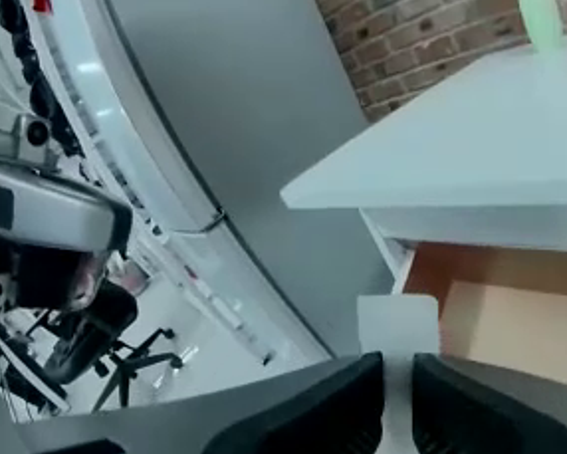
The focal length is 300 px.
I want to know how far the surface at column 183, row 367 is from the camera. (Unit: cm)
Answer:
approximately 149.6 cm
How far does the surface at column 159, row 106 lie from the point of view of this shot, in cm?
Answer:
approximately 55.7 cm
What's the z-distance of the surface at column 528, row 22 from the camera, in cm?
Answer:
approximately 28.6 cm
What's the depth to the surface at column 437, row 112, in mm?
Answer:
approximately 272 mm
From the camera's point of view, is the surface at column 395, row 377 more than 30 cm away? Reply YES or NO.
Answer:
NO
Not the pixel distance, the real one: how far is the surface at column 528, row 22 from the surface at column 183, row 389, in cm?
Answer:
approximately 174.9 cm
